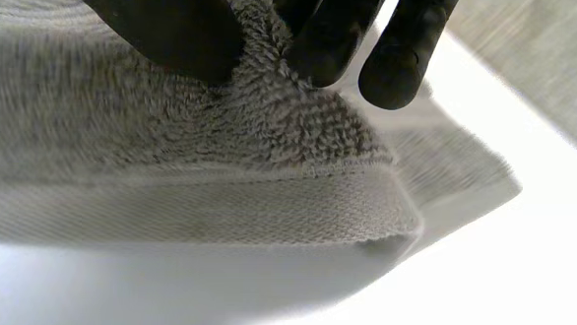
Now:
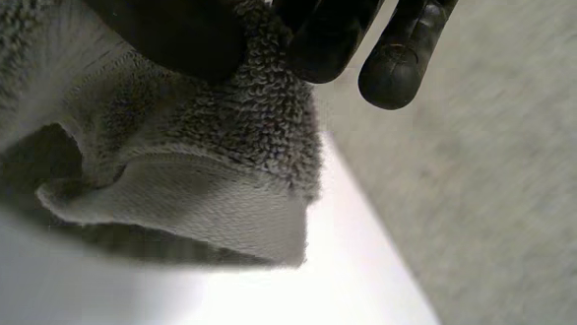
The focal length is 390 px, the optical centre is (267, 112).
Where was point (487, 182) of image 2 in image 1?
out of view
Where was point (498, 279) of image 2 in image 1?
out of view
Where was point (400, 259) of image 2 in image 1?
out of view
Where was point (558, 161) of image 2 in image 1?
out of view
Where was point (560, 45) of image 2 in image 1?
out of view
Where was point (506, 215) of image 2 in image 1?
out of view
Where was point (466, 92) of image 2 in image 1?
out of view
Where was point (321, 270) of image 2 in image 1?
out of view
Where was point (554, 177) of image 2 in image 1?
out of view
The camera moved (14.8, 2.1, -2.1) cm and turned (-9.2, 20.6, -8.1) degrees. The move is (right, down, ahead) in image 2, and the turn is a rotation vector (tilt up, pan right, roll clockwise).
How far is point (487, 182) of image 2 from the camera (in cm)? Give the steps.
Match in image 1: out of view, so can't triangulate
Depth ≈ 57.4 cm
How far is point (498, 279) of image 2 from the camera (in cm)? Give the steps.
Match in image 1: out of view, so can't triangulate
Depth ≈ 57.7 cm
